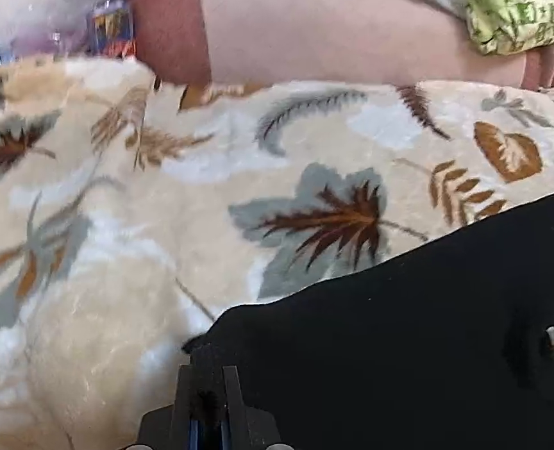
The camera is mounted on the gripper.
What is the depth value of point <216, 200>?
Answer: 0.311 metres
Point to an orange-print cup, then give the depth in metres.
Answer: not visible
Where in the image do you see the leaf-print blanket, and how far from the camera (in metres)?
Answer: <94, 277>, 0.179 metres
